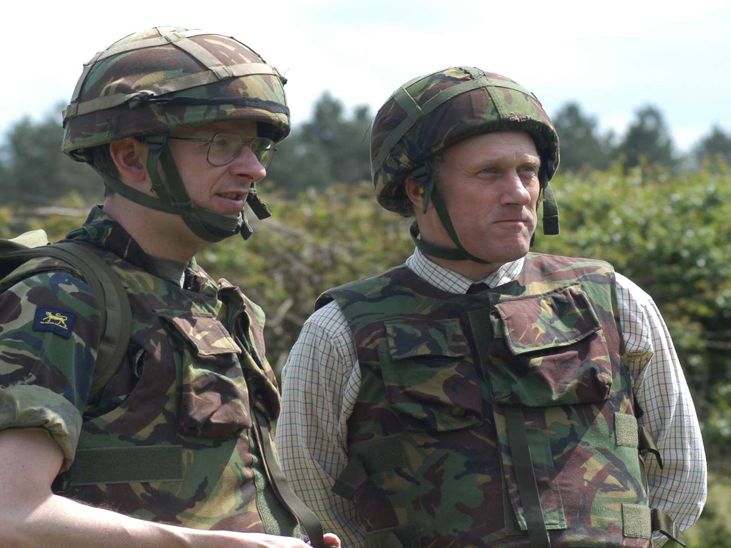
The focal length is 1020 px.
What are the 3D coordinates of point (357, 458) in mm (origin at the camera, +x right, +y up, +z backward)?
(-24, -555, -3070)

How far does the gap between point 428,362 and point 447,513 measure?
1.45 ft

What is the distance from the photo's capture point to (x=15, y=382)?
81.5 inches

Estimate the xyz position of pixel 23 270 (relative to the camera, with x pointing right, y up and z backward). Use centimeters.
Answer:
(-77, 1, -227)

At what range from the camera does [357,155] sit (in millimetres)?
48063

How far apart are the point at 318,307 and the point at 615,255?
4.69 metres

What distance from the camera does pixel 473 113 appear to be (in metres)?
3.19

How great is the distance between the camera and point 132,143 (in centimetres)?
263

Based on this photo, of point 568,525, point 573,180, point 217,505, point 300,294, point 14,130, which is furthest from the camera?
point 14,130

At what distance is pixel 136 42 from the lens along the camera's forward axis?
8.88ft

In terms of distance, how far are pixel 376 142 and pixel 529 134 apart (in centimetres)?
52

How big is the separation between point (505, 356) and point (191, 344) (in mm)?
1032

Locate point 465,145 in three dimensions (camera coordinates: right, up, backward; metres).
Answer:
(0.31, 0.41, -3.24)

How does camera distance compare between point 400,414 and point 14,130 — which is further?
point 14,130

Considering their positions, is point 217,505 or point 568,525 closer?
point 217,505

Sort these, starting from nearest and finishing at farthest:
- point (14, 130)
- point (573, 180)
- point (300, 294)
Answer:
point (300, 294), point (573, 180), point (14, 130)

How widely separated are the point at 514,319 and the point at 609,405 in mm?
375

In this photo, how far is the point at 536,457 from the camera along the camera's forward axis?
2921 mm

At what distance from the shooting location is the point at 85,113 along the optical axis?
8.62 ft

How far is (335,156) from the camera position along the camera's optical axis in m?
48.2

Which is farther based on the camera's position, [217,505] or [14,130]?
[14,130]

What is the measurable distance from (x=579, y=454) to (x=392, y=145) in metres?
1.16

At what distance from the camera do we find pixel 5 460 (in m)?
2.02
